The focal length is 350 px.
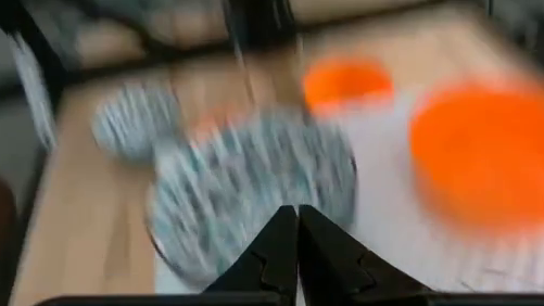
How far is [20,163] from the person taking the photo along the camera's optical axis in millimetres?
527

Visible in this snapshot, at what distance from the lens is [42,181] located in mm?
495

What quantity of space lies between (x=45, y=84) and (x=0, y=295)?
0.344m

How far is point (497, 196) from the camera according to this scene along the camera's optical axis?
0.819 ft

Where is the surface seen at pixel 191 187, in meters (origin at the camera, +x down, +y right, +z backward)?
(0.020, -0.046, -0.201)

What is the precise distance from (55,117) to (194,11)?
35.2cm

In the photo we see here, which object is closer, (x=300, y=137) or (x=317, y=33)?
(x=300, y=137)

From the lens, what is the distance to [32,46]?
549 millimetres

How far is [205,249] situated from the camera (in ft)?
0.574

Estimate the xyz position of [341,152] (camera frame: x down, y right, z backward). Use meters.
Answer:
(0.000, 0.040, -0.207)

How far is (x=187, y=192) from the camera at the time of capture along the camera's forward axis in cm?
19.8

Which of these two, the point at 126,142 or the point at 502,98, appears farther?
the point at 126,142

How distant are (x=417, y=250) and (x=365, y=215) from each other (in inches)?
1.60

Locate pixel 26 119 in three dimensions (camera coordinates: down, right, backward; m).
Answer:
(-0.057, -0.426, -0.595)

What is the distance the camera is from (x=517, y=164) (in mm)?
264

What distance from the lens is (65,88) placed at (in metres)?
0.618

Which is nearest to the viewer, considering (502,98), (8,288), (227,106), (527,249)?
(527,249)

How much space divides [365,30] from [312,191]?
538mm

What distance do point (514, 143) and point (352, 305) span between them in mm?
276

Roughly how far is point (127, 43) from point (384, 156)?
0.596 metres

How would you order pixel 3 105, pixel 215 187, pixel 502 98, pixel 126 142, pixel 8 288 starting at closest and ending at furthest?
pixel 215 187
pixel 502 98
pixel 8 288
pixel 126 142
pixel 3 105

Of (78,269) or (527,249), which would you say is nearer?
(527,249)

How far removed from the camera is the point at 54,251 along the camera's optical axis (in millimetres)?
416
